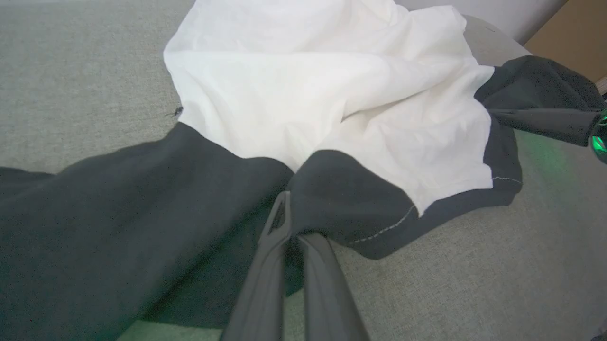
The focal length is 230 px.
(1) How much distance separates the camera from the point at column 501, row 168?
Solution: Around 19.1 cm
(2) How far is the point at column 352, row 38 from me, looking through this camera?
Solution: Around 24.7 cm
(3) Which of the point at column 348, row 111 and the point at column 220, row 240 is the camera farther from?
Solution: The point at column 348, row 111
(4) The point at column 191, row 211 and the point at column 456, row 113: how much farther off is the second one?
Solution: Around 7.6 cm
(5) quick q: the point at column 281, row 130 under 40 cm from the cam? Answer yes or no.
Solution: Yes
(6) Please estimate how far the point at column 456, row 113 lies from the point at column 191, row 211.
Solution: Around 22.5 cm
